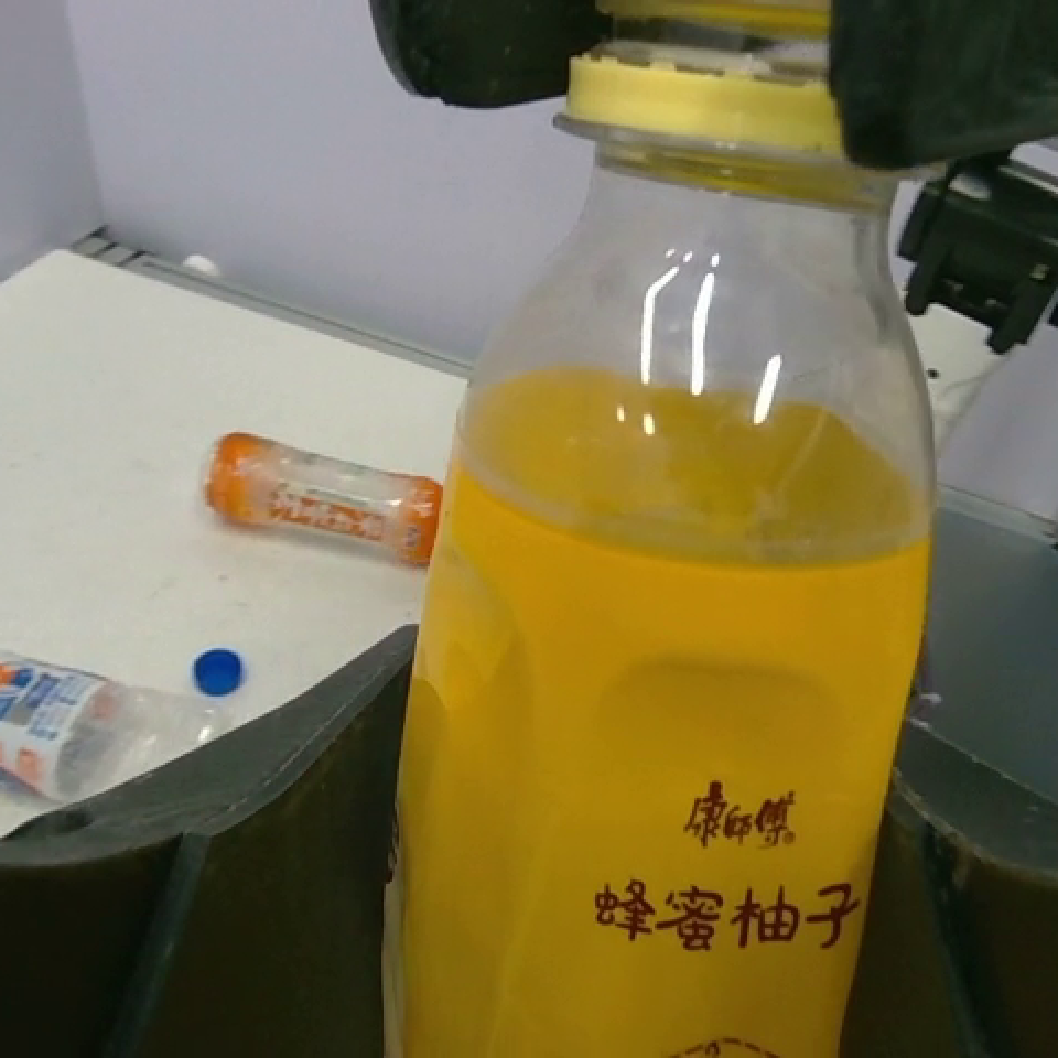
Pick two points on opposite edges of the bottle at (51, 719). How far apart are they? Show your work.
Real size: about 6.9 cm
Edges: (33, 795), (64, 669)
Apparent size = sqrt((64 - 33)^2 + (795 - 669)^2) = 130 px
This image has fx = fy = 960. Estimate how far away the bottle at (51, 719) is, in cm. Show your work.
Distance = focal length * real size / apparent size = 960 * 6.9 / 130 = 51.0 cm
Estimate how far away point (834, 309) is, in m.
0.080
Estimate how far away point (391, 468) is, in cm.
80.0
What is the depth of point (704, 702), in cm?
7.6
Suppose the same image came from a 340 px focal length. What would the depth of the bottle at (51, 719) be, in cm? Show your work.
Distance = focal length * real size / apparent size = 340 * 6.9 / 130 = 18.0 cm
